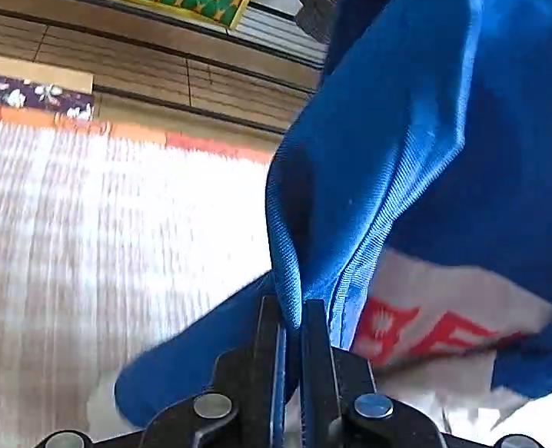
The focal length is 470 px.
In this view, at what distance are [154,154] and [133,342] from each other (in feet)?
0.628

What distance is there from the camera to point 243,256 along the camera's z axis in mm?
395

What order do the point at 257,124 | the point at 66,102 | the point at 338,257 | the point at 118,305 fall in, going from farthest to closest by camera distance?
the point at 257,124 > the point at 66,102 > the point at 118,305 > the point at 338,257

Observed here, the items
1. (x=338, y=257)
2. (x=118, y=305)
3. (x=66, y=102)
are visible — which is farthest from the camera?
(x=66, y=102)

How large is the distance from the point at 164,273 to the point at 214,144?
6.81 inches

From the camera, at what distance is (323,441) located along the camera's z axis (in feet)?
0.252

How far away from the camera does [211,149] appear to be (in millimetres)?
469

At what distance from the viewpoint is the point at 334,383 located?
9.0cm

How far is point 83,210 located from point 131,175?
0.062 meters

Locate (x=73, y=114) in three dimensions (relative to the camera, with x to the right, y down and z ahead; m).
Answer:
(-0.292, -0.154, 0.628)

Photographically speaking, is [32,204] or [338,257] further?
[32,204]

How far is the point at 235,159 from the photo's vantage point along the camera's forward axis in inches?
18.63

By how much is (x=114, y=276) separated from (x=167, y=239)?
0.192 feet

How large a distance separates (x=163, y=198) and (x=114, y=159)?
0.190ft

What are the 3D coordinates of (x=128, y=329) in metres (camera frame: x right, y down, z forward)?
(-0.100, 0.072, 0.306)

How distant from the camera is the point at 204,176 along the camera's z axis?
17.19 inches

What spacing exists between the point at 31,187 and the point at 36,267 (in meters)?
0.076

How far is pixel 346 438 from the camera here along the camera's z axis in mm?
78

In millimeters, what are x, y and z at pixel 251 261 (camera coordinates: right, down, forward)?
(-21, 31, 395)

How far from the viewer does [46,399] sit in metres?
0.250

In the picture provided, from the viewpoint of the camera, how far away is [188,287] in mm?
351

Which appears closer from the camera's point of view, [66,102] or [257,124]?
[66,102]

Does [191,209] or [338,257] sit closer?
[338,257]
